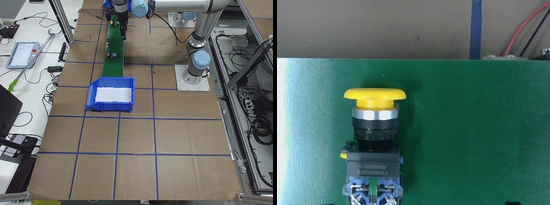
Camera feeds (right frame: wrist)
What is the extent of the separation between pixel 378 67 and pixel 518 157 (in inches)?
4.69

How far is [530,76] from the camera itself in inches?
7.91

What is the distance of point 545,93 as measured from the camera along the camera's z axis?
0.663 feet

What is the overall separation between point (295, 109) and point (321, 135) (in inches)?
1.03

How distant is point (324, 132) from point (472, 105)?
10.8cm

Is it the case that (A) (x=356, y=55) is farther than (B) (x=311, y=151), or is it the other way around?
(A) (x=356, y=55)

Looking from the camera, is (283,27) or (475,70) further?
(283,27)

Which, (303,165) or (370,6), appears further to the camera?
(370,6)

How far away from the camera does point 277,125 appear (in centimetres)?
19.6

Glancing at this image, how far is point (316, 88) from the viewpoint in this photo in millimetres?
196

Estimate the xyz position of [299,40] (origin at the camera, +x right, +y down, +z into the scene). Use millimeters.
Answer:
(-110, -60, 264)

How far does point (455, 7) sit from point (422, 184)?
169 millimetres

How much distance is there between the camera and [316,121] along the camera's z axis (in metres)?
0.20

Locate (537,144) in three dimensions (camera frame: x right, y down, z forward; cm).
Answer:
(8.9, 3.0, 20.2)

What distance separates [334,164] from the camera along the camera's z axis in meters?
0.20

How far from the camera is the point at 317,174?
196mm

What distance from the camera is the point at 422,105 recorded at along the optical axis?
7.83 inches

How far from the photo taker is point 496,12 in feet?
0.89

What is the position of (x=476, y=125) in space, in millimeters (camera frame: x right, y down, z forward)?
(45, 17, 201)

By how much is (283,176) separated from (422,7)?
19.3cm

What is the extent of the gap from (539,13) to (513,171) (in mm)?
160
